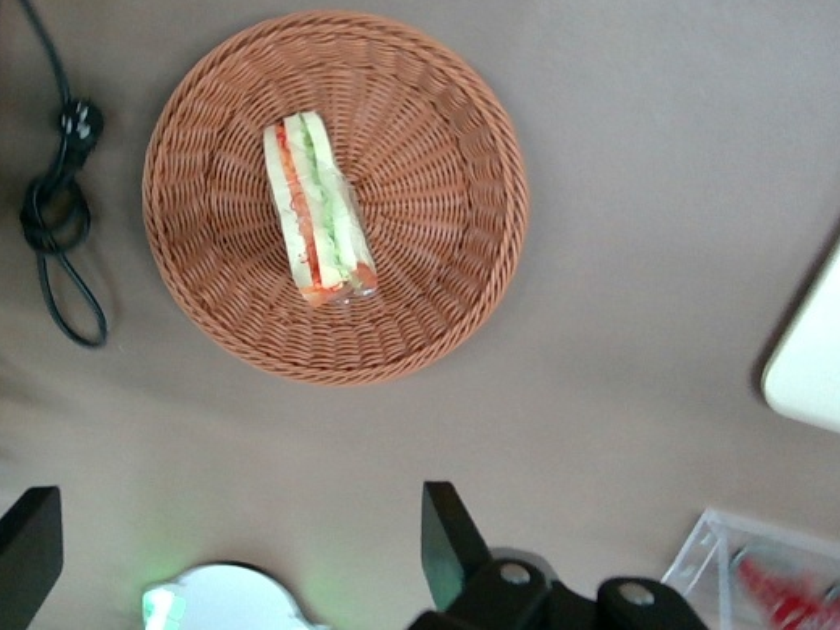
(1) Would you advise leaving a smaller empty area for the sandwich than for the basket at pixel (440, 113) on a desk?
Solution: yes
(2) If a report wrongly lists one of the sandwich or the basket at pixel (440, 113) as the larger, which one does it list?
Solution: the sandwich
